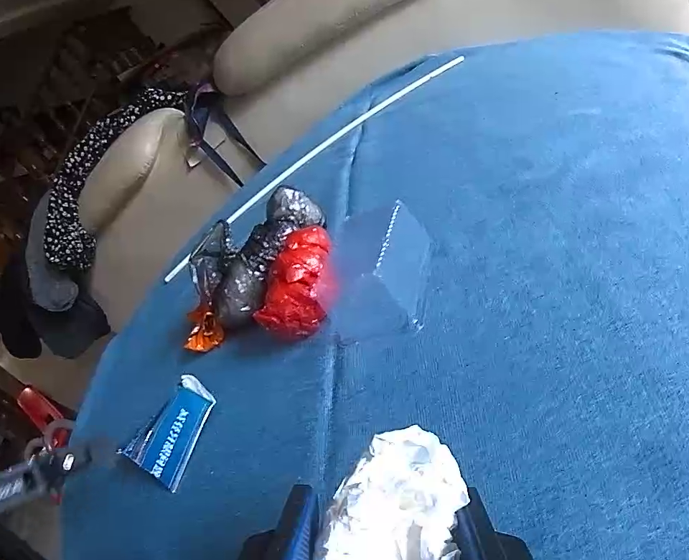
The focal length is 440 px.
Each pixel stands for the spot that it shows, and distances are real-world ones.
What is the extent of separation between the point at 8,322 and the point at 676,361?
1.675 m

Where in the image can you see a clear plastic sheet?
(389,265)

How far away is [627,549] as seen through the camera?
101mm

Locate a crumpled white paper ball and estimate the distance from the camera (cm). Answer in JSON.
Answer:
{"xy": [397, 540], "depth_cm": 8.3}

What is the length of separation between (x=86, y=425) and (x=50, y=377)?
4.932ft

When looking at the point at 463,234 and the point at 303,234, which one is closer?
the point at 463,234

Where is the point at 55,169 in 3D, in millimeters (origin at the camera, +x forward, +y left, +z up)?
(2724, 2127, 943)

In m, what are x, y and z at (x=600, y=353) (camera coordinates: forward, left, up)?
(0.163, -0.108, -0.027)

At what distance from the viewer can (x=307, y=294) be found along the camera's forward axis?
0.285 m

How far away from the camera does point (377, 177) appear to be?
1.432 ft

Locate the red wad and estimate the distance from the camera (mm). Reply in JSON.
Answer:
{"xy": [296, 283], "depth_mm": 288}

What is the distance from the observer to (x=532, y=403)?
0.543 feet

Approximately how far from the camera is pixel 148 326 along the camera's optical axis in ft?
1.848

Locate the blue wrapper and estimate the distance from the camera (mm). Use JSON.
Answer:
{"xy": [171, 436], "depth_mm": 290}

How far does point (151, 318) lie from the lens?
58.0 centimetres

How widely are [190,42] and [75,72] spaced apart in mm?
1126

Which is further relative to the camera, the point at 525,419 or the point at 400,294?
the point at 400,294

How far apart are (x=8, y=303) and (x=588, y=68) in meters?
1.618

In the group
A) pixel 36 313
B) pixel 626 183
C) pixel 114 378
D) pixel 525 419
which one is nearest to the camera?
pixel 525 419

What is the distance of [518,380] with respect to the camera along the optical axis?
0.178m

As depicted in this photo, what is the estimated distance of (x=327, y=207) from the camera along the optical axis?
45.6cm
